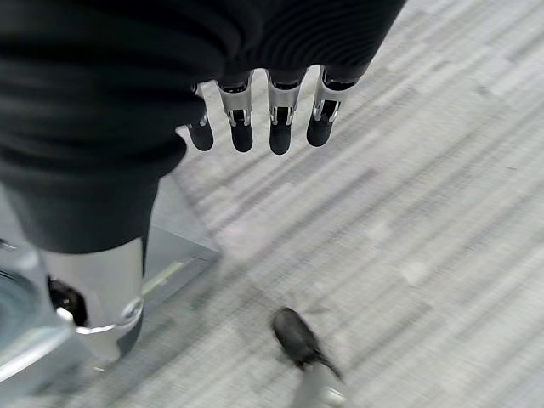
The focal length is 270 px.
- the spot at pixel (501, 243) vs the spot at pixel (486, 18), which is further away
= spot at pixel (486, 18)
- the spot at pixel (355, 314) vs the spot at pixel (270, 195), which is further away
= spot at pixel (270, 195)
- the spot at pixel (325, 124) vs the spot at pixel (370, 189), which is further away
= spot at pixel (370, 189)
- Let me know the depth of the spot at pixel (353, 52). In metres, please.
= 0.085
